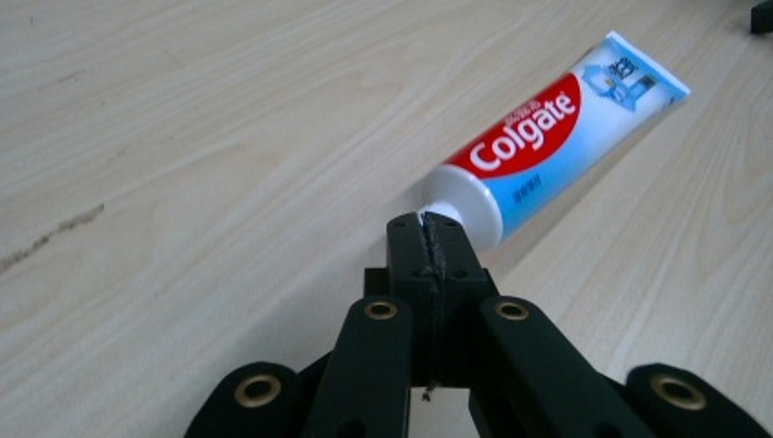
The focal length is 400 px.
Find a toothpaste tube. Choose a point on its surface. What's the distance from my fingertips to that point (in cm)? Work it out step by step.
Where the fingertips would meet: pixel (420, 245), depth ≈ 11.4 cm
Toothpaste tube: pixel (516, 166), depth ≈ 14.6 cm
Ahead = object depth - fingertip depth = 14.6 - 11.4 = 3.2 cm
Right of the fingertips ≈ 3.9 cm
Down from the fingertips ≈ -2.7 cm
Total distance = √(ahead² + right² + down²) = √(3.2² + 3.9² + (-2.7)²) = 5.7 cm
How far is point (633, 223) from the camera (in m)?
0.181
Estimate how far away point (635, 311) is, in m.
0.159
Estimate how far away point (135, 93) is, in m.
0.190
